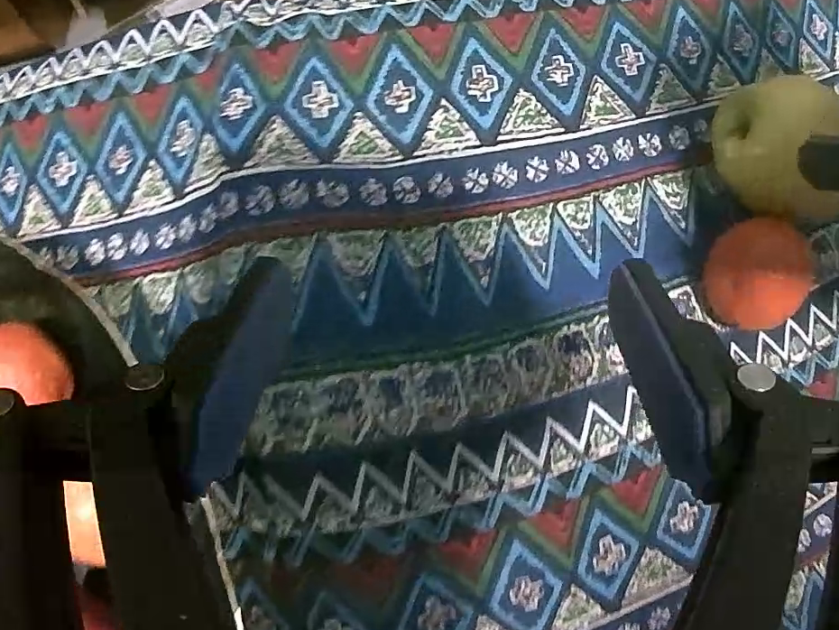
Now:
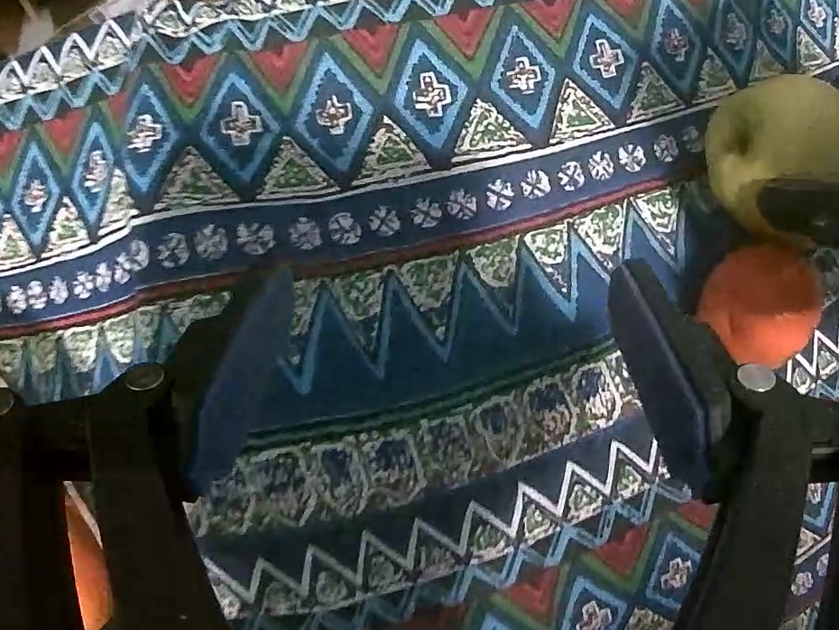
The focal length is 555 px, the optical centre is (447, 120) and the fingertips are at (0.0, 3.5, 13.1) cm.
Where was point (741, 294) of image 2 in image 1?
[741, 258]
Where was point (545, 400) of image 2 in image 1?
[571, 345]
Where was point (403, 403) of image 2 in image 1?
[451, 340]
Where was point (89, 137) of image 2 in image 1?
[177, 109]
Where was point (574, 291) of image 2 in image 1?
[597, 253]
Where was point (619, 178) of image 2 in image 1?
[638, 160]
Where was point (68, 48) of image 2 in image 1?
[157, 32]
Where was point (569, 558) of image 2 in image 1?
[589, 492]
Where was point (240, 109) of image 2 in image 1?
[320, 88]
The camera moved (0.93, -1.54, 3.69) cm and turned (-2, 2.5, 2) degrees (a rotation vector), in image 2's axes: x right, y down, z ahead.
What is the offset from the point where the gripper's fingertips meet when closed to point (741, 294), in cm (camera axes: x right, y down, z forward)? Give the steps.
Match in image 1: (741, 258)
Lens distortion: too large to triangulate
Estimated depth ≈ 15.9 cm
Right of the camera ≈ 9.8 cm
Down from the camera ≈ 5.8 cm
Offset = (right, down, depth) − fingertips = (9.8, 5.8, 15.9) − (0.0, 3.5, 13.1) = (9.8, 2.3, 2.8) cm
Is that point where the fingertips would close? no
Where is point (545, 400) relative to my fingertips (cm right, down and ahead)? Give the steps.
Match in image 1: (571, 345)
Lens distortion: too large to triangulate
Estimated depth ≈ 16.9 cm
Right of the camera ≈ 3.3 cm
Down from the camera ≈ 9.5 cm
Offset = (right, down, depth) − fingertips = (3.3, 9.5, 16.9) − (0.0, 3.5, 13.1) = (3.3, 6.0, 3.8) cm
Is that point where the fingertips would close? no
